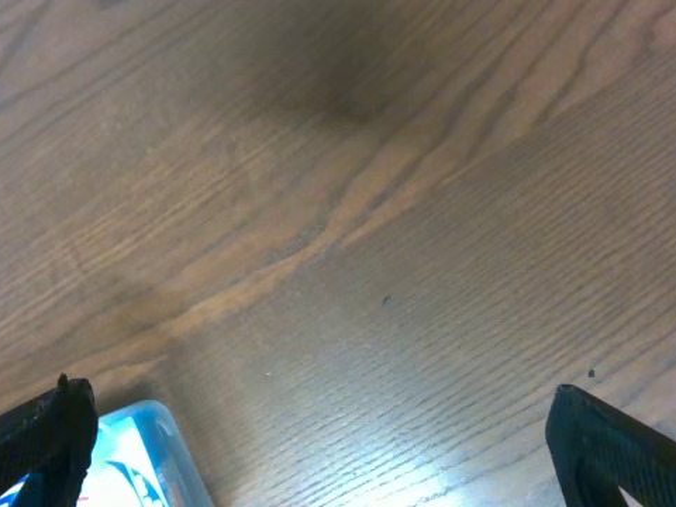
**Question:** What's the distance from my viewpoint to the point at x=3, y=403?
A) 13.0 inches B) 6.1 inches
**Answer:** A

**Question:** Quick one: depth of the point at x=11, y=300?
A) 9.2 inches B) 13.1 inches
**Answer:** B

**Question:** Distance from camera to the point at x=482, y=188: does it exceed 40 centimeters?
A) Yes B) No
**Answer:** B

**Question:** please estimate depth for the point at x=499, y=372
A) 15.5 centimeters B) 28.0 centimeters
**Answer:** B

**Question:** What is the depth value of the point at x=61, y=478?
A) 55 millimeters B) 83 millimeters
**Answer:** B

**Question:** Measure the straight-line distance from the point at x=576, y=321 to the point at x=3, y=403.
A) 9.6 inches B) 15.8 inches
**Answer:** B

